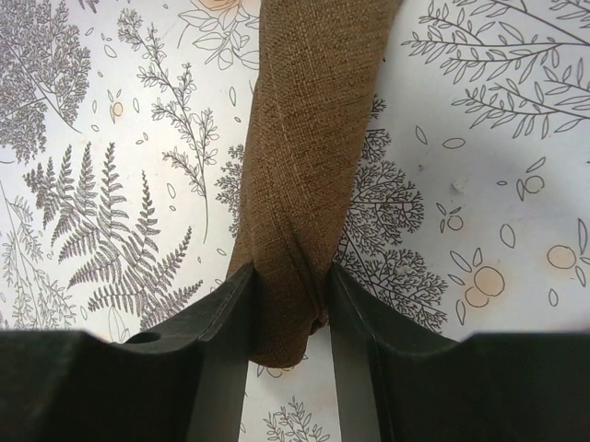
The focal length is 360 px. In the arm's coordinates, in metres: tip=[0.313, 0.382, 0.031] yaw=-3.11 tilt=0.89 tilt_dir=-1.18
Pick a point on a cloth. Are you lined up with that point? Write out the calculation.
Cloth: pixel (323, 46)
Going straight down, the gripper lands at: (291, 271)
Gap right in the picture ≈ 0.020 m
Gap up in the picture ≈ 0.081 m
Picture right, in the arm's axes = (cos(yaw), sin(yaw)) = (cos(-3.11), sin(-3.11)) = (-1.000, -0.032)
Picture up, in the arm's axes = (-sin(yaw), cos(yaw)) = (0.032, -1.000)
Move = gap right × picture right + gap up × picture up = 0.020 × (-1.000, -0.032) + 0.081 × (0.032, -1.000) = (-0.017, -0.082) m
Target = tip + move = (0.313, 0.382) + (-0.017, -0.082) = (0.296, 0.300) m
Length of the move = √((-0.017)² + (-0.082)²) = 0.084 m
Lined up (within 0.02 m)? 0.084 ≥ 0.02, so no
